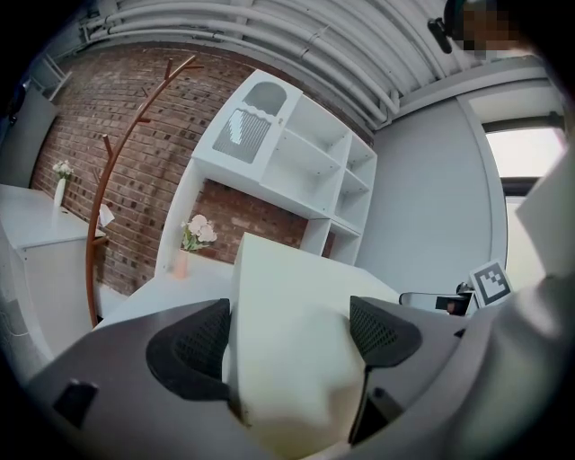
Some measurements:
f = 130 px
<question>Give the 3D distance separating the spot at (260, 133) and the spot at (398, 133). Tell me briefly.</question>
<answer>Estimated: 1.498 meters.</answer>
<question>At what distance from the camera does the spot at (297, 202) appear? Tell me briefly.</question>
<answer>Around 0.629 meters.</answer>
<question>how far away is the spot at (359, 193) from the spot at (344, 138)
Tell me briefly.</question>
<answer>About 0.400 meters.</answer>
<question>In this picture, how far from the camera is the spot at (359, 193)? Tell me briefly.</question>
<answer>Somewhere near 0.908 meters.</answer>
